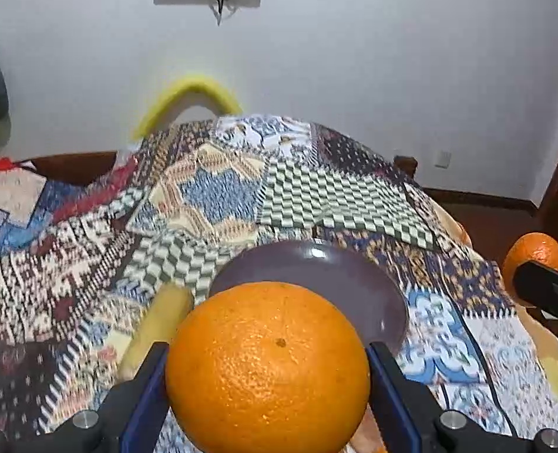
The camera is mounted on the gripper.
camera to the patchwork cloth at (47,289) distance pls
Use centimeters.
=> 30.5 cm
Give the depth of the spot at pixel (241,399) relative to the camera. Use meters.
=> 0.079 m
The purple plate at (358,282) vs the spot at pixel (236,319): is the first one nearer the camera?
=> No
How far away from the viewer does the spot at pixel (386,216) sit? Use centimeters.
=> 52.5 cm
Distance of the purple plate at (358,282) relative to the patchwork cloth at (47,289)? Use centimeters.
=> 32.6 cm
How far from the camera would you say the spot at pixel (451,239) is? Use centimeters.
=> 53.5 cm
